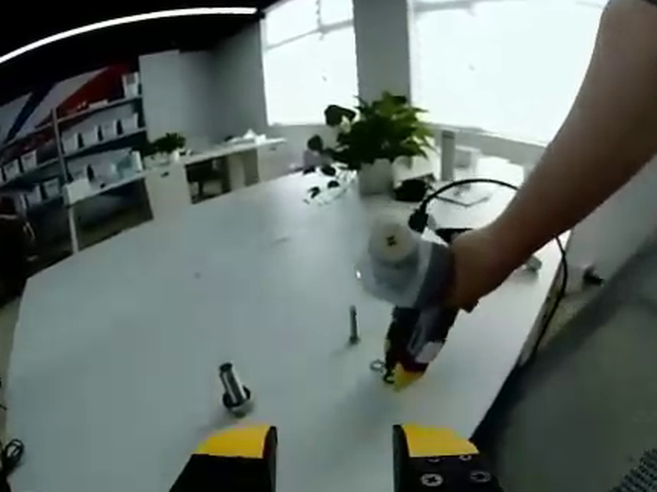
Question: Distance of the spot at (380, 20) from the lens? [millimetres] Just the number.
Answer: 2430

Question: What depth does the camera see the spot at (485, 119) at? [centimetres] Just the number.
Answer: 226.3

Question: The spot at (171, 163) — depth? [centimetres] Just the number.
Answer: 283.6

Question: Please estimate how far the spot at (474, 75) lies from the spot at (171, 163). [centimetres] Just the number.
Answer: 283.3

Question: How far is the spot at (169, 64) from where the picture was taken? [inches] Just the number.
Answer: 176.1

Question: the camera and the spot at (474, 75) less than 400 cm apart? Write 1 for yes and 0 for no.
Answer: 1

